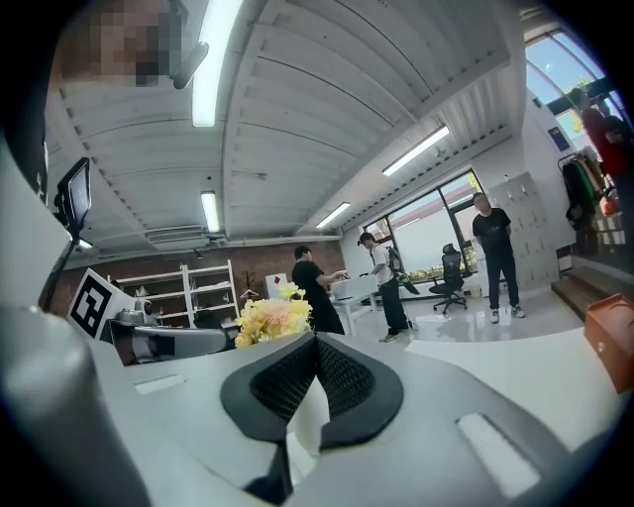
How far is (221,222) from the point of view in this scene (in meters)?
3.067

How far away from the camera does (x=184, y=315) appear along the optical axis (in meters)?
2.563

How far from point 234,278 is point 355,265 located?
3.909 m

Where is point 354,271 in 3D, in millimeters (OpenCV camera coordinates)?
(1364, 479, 5306)

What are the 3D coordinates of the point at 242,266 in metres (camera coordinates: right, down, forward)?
(-2.023, 0.225, 3.838)

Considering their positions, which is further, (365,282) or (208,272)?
(208,272)

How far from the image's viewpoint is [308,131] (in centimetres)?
154.4

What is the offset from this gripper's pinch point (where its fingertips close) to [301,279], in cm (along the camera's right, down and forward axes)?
(-15.0, 17.2, 146.7)

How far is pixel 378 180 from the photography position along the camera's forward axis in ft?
9.607

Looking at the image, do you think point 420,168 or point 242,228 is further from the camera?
point 242,228

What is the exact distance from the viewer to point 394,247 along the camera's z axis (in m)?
4.082

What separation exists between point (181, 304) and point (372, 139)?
4.860 m

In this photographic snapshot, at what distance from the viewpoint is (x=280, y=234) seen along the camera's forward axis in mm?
4672

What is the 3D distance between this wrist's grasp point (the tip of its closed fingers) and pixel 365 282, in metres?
2.018

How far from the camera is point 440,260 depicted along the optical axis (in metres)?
3.027

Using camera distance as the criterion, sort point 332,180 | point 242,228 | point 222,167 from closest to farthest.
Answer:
1. point 222,167
2. point 332,180
3. point 242,228

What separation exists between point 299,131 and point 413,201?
3.378 metres

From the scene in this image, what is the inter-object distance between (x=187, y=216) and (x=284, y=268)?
2.850 metres

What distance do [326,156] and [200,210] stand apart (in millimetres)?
2504

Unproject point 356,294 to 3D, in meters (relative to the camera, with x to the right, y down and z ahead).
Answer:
(0.553, 0.502, 2.018)

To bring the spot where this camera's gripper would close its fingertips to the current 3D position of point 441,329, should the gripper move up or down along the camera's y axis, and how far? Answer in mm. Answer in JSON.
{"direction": "down", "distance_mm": 968}

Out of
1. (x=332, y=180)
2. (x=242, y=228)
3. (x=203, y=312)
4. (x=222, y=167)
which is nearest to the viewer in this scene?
(x=222, y=167)

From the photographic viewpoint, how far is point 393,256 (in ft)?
6.626

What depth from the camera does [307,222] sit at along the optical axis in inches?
150.59

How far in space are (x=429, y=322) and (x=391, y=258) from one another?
1.323m

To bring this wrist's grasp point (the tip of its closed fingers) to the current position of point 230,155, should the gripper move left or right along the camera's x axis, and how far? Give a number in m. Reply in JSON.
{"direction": "left", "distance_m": 0.986}

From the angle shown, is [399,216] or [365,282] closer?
[365,282]
